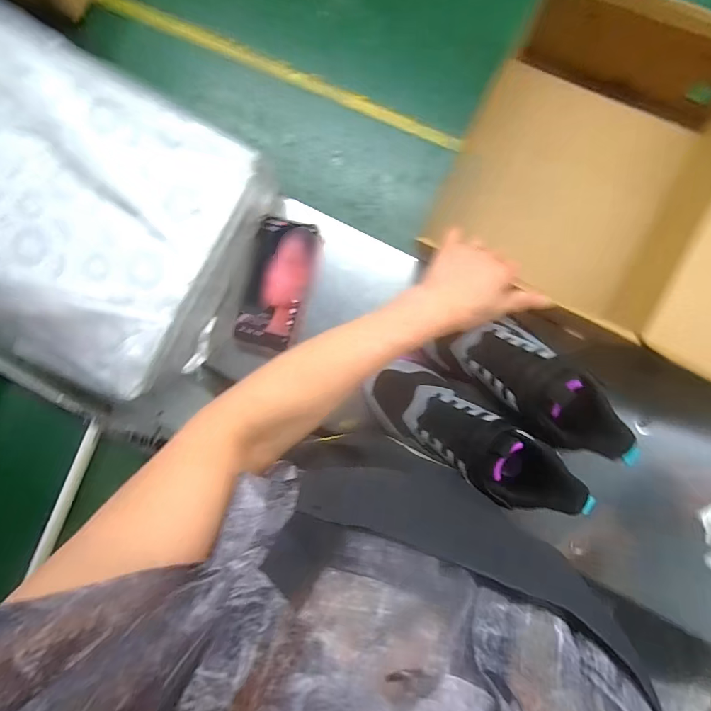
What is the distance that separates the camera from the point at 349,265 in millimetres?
509

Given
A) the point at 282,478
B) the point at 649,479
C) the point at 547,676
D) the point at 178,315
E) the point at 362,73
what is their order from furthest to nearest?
the point at 362,73
the point at 649,479
the point at 178,315
the point at 282,478
the point at 547,676

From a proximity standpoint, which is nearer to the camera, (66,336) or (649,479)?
(66,336)

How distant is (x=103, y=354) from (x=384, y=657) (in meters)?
0.459

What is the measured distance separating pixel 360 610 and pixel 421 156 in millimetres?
517

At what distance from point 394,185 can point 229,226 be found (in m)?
0.217

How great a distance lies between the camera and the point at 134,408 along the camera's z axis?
628 millimetres

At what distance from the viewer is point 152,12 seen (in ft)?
1.844

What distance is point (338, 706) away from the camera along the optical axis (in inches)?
4.61

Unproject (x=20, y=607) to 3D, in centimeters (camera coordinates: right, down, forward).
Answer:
(-12.9, 9.7, 16.1)

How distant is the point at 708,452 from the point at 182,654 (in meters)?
0.590

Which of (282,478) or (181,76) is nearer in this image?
(282,478)

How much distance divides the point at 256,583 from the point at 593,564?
1.869ft

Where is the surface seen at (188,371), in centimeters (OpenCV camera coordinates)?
(-20.9, 2.0, 52.0)

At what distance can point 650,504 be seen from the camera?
1.752 ft

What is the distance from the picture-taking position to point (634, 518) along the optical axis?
54.4cm

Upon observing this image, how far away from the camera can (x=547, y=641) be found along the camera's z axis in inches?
7.37

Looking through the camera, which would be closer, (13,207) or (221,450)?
(221,450)

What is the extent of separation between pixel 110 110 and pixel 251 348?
0.311m

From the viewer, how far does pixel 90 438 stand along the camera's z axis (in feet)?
2.018

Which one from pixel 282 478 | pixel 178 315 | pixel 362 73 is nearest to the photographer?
pixel 282 478

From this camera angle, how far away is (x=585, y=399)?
15.10 inches

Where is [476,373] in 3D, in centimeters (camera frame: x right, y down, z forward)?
(12.2, 1.8, 41.8)
